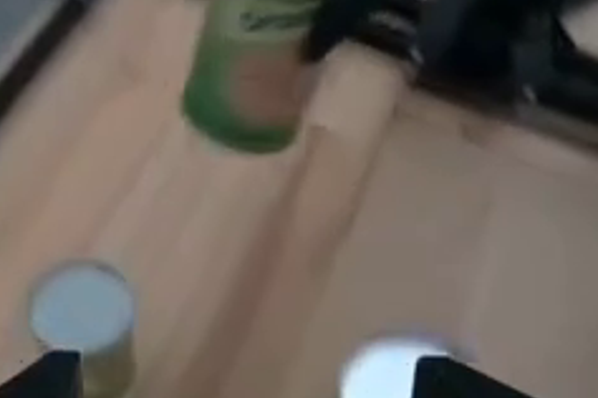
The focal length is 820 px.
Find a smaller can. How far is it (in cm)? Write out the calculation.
Location: (79, 311)
Edge pixels: (34, 335), (132, 335)
Size in pixels = 132 − 34 = 98 px
Real size ≈ 6.1 cm
Distance from the camera = focal length × real size / size in pixels = 820 × 6.1 / 98 = 51.0 cm
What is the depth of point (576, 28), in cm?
80.5
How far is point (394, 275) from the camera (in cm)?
48.5
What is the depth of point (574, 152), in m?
0.730
